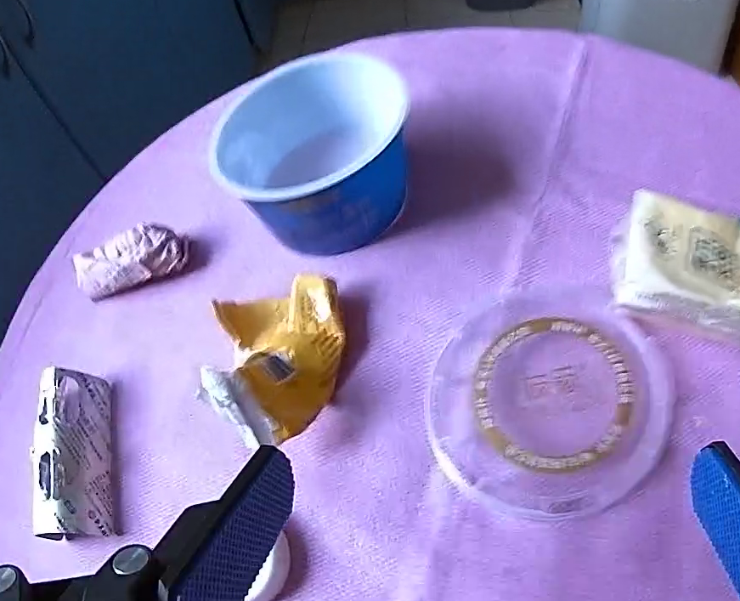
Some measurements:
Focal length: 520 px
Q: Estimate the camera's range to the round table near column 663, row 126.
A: Depth: 22.0 centimetres.
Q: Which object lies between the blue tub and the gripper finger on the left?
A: The yellow wrapper
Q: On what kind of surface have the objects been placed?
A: The objects are on a round table covered with a pinkish-purple cloth.
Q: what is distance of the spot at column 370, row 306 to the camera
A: Depth: 21.1 centimetres.
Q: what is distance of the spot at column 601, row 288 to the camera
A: Approximately 19.0 centimetres.
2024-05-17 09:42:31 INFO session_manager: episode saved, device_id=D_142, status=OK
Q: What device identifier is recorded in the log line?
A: D_142
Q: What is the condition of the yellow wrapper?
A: The yellow wrapper is crumpled and torn open.
